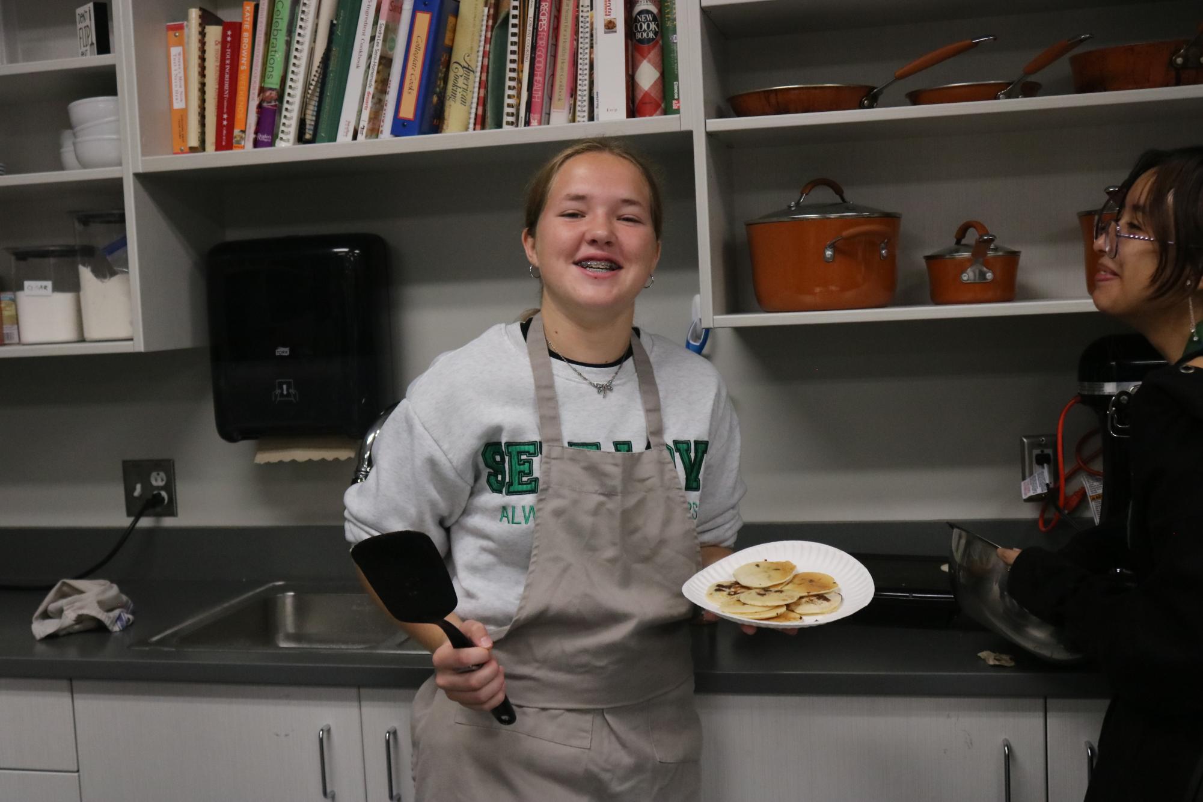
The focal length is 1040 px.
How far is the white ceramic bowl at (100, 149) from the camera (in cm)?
184.9
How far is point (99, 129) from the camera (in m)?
1.84
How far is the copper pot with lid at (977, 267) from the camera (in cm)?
164.0
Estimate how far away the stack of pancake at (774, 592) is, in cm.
132.4
